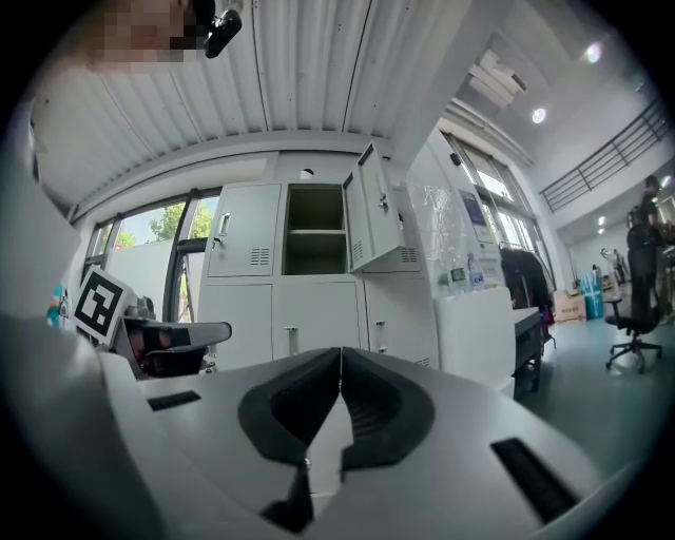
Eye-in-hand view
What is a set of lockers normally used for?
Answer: Storing belongings securely
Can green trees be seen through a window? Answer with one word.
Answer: Yes
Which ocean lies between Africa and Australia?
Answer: The Indian Ocean
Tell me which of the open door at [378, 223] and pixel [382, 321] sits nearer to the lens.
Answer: The open door at [378, 223]
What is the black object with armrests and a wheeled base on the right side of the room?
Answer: It is an office chair.
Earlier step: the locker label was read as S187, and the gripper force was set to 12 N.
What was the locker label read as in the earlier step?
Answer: The locker label was read as S187.
